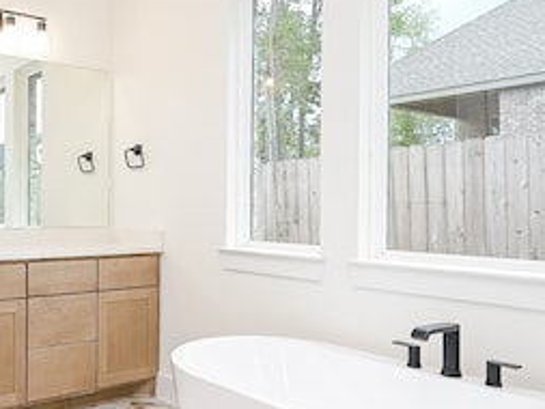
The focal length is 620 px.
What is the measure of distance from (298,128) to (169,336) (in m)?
1.40

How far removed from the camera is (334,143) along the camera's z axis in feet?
9.08

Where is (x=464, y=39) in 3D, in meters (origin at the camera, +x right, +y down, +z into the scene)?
(0.69, -0.62, 2.58)

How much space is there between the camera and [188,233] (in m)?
3.42

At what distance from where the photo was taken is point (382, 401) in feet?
7.39

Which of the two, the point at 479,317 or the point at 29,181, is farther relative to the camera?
the point at 29,181

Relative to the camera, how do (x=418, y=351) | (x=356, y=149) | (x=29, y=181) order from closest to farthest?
(x=418, y=351)
(x=356, y=149)
(x=29, y=181)

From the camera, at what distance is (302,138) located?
3082 mm

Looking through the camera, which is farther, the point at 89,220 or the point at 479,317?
the point at 89,220

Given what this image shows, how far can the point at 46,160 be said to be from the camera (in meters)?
3.56

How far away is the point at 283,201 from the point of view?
124 inches

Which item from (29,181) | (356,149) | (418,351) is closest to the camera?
(418,351)

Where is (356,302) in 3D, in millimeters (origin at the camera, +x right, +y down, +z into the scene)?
(320, 407, 2674)

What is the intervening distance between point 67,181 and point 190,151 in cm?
85

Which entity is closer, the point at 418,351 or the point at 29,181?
the point at 418,351

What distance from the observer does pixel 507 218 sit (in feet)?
7.95

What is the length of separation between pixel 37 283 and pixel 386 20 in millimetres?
2007

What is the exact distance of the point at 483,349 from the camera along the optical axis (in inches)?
91.3

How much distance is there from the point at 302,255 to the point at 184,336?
0.96 m

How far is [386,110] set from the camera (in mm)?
2746

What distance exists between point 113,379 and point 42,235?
3.16 ft

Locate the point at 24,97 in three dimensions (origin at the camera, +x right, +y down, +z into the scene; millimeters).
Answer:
(-1477, -641, 3467)

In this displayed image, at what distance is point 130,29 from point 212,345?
88.9 inches
